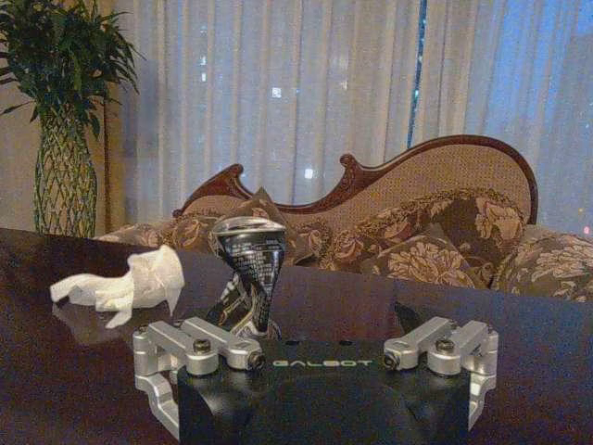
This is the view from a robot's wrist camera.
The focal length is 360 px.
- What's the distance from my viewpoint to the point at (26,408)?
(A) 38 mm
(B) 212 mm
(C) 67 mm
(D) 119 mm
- B
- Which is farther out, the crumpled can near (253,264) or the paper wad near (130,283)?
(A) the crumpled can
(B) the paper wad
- B
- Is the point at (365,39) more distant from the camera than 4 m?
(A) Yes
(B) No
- B
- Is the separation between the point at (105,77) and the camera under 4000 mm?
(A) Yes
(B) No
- A
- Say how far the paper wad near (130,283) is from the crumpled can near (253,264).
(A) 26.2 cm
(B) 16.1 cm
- B
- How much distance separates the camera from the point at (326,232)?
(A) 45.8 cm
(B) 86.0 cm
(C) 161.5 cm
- C
